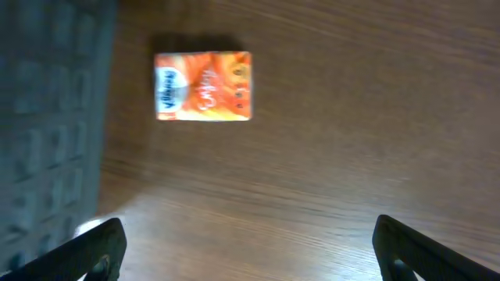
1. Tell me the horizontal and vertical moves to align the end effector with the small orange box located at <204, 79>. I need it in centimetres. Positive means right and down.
-3, -3
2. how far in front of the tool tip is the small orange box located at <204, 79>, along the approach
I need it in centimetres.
12
